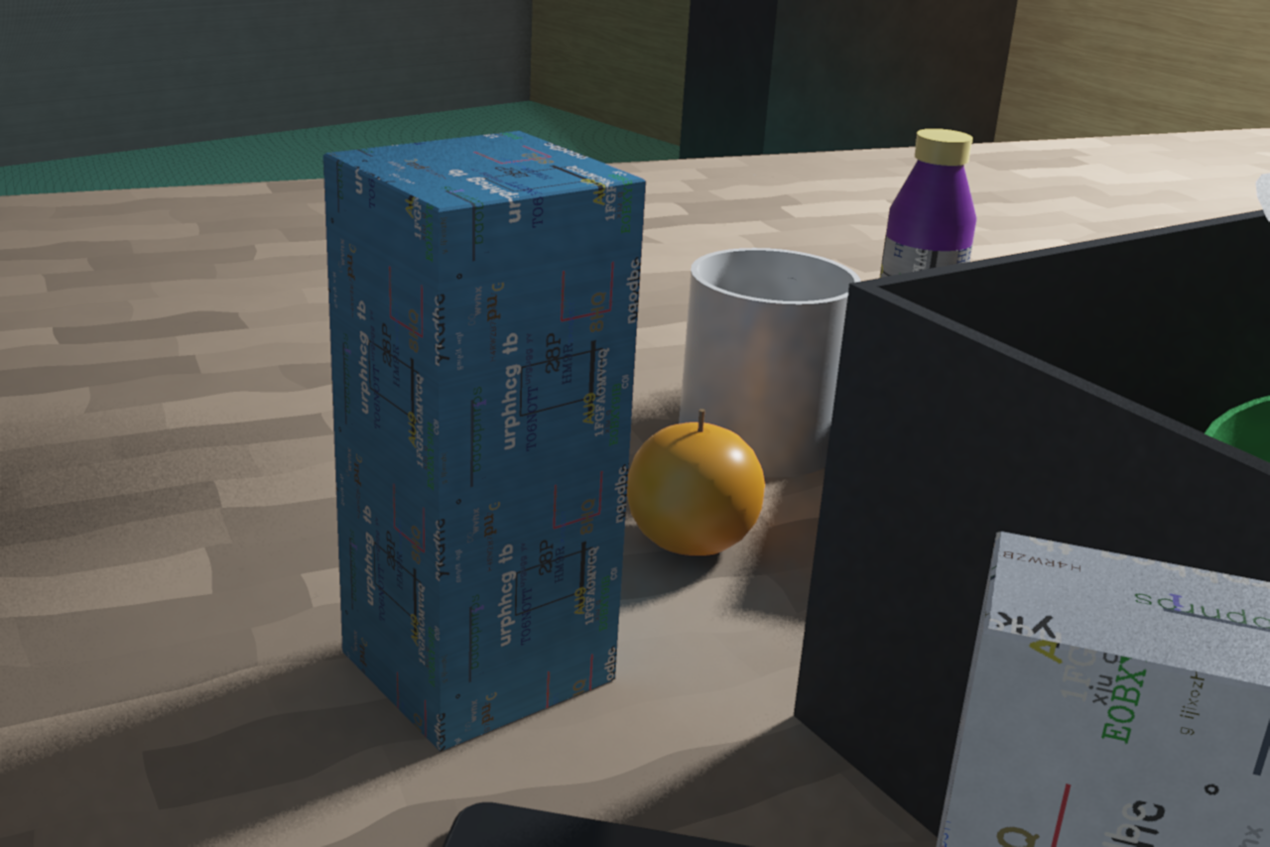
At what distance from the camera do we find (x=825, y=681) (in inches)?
19.31

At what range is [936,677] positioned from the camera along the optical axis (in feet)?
1.444

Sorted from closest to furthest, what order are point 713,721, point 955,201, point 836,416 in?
point 836,416, point 713,721, point 955,201

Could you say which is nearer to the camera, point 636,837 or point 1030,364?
point 1030,364

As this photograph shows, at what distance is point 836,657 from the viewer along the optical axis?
482mm

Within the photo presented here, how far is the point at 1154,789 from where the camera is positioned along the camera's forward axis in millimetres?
235

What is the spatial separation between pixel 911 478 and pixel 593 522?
0.116 metres

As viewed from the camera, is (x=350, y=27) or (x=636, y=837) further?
(x=350, y=27)

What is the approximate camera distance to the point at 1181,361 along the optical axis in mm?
553

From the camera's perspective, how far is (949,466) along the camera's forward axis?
1.369ft

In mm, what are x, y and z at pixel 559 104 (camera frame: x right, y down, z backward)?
(-255, -1072, -4602)

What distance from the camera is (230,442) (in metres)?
0.689

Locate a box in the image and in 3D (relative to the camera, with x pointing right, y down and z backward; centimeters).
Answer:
[481,421], at (-4.9, -0.1, -43.6)

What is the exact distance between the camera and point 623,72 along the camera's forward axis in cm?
433.4

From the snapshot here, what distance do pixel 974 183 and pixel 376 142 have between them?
3.064m

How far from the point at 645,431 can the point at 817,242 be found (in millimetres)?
385

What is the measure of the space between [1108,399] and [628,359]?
0.540ft

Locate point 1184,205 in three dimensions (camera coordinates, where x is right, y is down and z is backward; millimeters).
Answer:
(491, -195, -1224)
